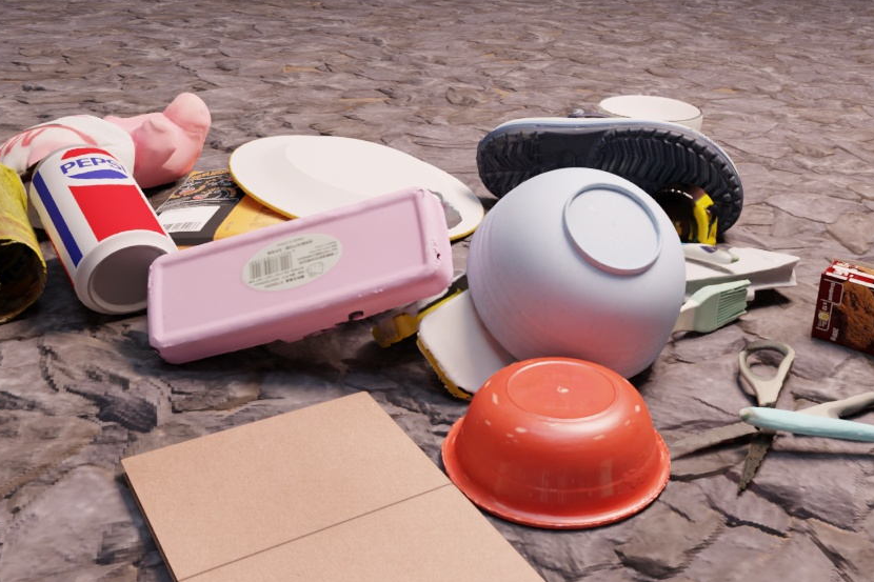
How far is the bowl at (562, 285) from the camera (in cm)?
62.4
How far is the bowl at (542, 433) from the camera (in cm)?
54.4
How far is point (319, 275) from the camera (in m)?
0.611
